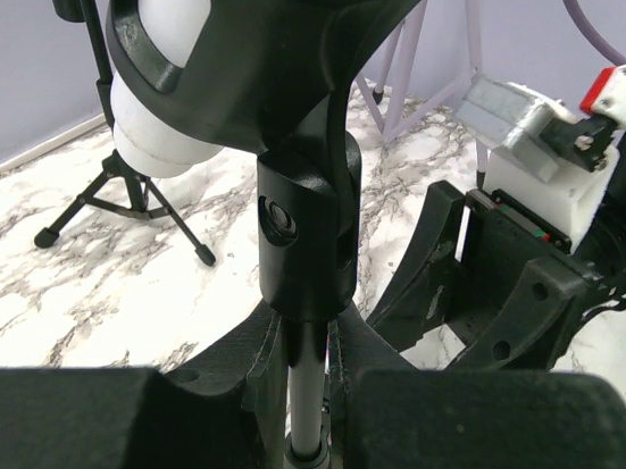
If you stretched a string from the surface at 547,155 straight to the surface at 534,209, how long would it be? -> 3.6cm.
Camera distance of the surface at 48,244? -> 44.8cm.
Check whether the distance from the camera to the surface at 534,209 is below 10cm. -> No.
